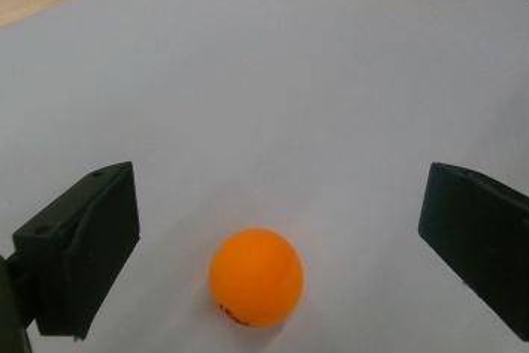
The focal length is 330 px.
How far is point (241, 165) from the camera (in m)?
0.188
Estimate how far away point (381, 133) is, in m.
0.212
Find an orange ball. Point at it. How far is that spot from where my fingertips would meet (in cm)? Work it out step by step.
Where the fingertips would meet: pixel (274, 179), depth ~ 11.2 cm
Orange ball: pixel (254, 265), depth ~ 12.6 cm
Ahead = object depth - fingertip depth = 12.6 - 11.2 = 1.4 cm
Right of the fingertips ~ -0.6 cm
Down from the fingertips ~ 3.4 cm
Straight-line distance = sqrt(ahead**2 + right**2 + down**2) = sqrt(1.4**2 + (-0.6)**2 + 3.4**2) = 3.7 cm
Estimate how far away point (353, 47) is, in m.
0.247
